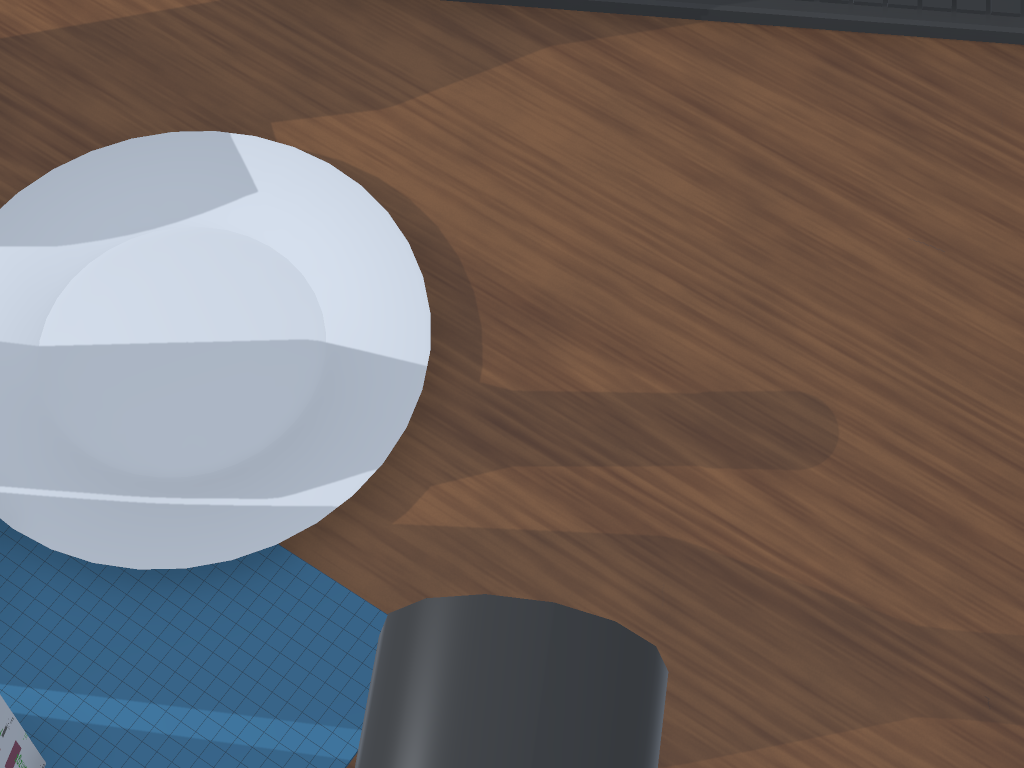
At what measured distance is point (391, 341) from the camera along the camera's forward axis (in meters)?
1.052

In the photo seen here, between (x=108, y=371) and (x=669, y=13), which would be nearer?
(x=108, y=371)

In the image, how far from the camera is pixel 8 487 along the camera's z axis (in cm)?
101.4

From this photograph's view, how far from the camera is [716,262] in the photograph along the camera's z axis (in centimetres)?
108.9

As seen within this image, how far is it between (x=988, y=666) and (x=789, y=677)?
95mm

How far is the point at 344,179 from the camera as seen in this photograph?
1.097 m

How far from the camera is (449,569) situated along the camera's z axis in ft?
3.302

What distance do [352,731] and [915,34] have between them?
0.505 meters

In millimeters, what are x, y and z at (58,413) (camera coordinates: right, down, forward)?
(-230, 15, 1044)

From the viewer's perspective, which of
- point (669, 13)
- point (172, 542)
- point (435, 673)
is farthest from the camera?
point (669, 13)

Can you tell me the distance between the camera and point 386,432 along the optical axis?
102.4 centimetres

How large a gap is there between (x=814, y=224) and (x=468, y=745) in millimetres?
597

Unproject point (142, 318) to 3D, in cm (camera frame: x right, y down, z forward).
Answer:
(-19.2, -3.4, 107.0)

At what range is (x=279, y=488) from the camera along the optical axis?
101.4cm

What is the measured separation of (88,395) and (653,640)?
31.3 centimetres

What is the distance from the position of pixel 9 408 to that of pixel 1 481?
0.141 ft

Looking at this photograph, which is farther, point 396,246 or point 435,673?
point 396,246

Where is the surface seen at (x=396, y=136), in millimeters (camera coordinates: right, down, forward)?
(-63, -136, 1131)

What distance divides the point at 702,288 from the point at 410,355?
0.160 m

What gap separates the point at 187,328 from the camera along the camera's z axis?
3.500ft

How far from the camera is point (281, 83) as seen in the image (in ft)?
3.770

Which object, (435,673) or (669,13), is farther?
(669,13)

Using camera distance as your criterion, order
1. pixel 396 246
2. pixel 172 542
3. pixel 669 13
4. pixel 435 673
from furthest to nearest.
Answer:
pixel 669 13 > pixel 396 246 > pixel 172 542 > pixel 435 673
